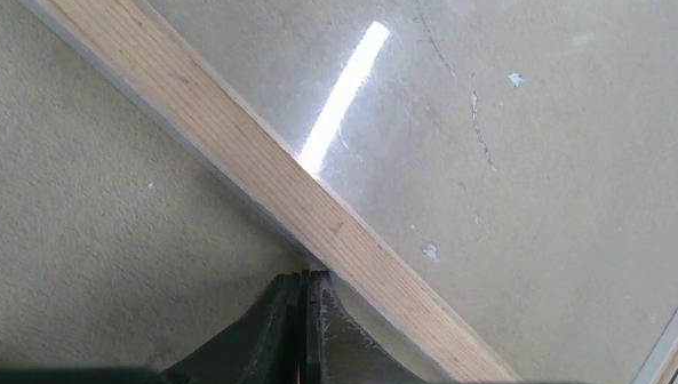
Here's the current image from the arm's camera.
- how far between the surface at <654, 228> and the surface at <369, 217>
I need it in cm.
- 16.0 cm
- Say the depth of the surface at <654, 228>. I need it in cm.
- 23.6 cm
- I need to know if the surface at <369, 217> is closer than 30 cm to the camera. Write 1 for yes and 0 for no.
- 1
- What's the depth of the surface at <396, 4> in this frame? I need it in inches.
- 6.1 in
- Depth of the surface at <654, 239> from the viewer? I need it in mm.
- 237 mm
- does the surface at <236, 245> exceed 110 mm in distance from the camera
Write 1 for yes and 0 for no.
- 1
